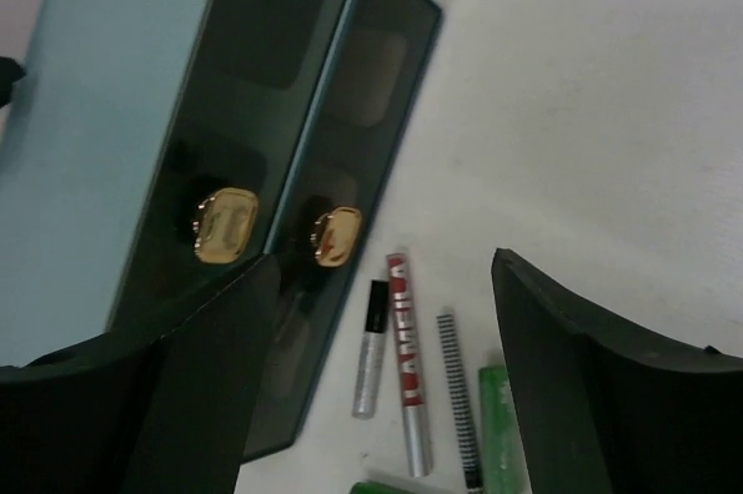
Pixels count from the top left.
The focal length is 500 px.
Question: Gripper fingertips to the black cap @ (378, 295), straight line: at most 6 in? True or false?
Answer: False

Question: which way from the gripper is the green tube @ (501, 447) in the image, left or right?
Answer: Right

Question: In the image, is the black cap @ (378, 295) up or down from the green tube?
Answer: Up

